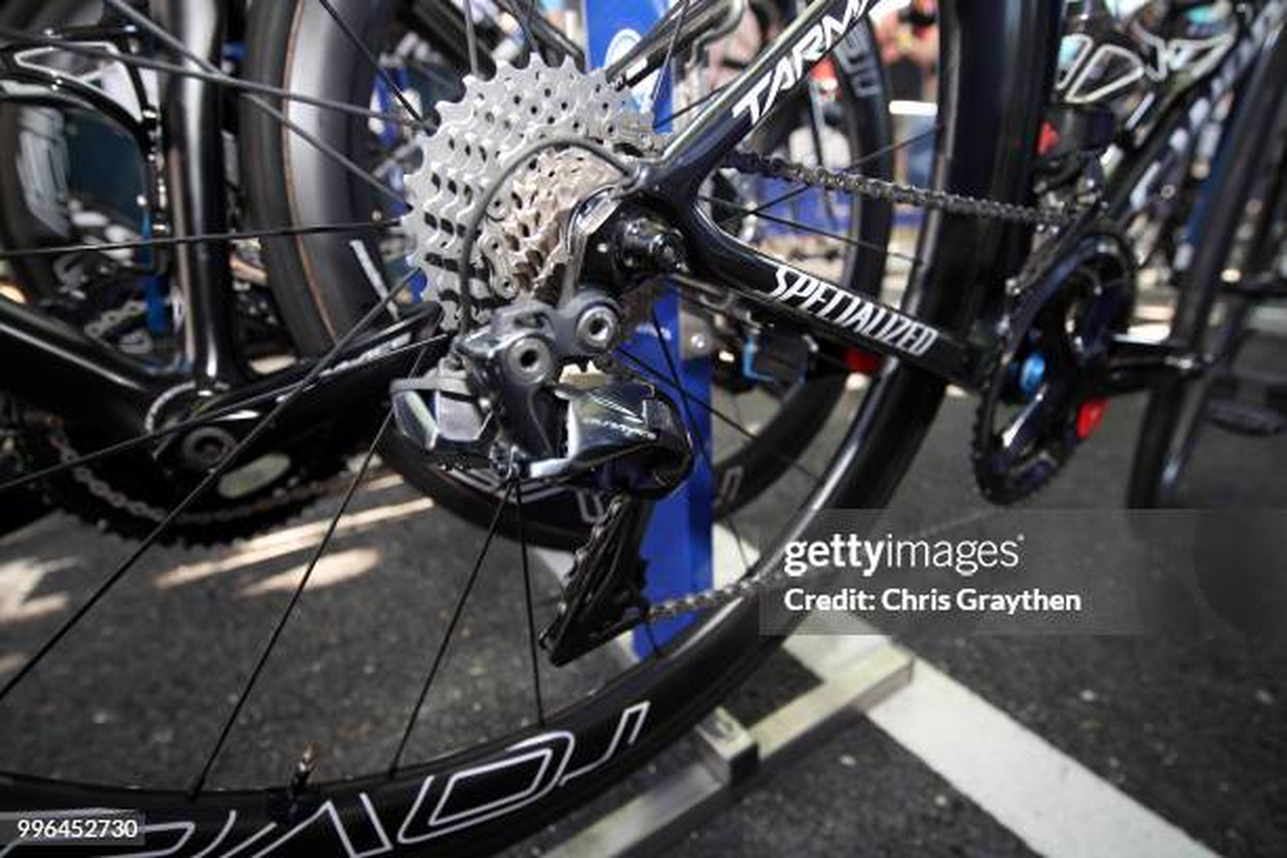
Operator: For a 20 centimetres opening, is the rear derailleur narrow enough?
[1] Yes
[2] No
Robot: [1]
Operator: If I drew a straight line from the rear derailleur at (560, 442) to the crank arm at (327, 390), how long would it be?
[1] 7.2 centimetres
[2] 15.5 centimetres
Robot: [2]
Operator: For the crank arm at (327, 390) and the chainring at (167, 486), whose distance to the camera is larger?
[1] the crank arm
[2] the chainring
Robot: [2]
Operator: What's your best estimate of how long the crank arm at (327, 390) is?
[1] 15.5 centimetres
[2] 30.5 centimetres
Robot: [1]
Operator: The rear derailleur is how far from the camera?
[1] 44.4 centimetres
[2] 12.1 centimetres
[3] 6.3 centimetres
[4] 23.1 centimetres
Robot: [1]
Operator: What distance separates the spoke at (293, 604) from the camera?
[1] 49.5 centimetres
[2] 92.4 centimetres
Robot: [1]
